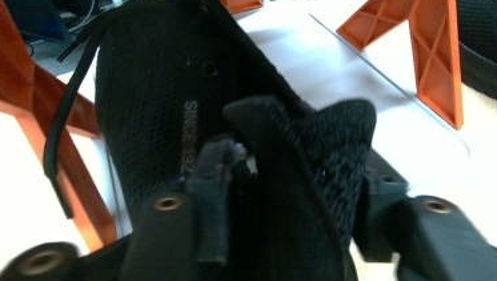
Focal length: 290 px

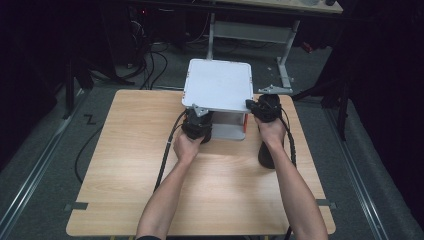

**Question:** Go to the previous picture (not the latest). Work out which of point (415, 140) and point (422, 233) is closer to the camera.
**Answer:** point (422, 233)

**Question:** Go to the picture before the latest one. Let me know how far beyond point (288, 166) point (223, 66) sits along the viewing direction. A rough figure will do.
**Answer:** 8 cm

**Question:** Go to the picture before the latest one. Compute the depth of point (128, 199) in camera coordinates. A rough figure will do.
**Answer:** 11 cm

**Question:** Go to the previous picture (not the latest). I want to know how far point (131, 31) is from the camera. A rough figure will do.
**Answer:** 15 cm

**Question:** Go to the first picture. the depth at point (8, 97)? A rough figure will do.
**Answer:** 11 cm

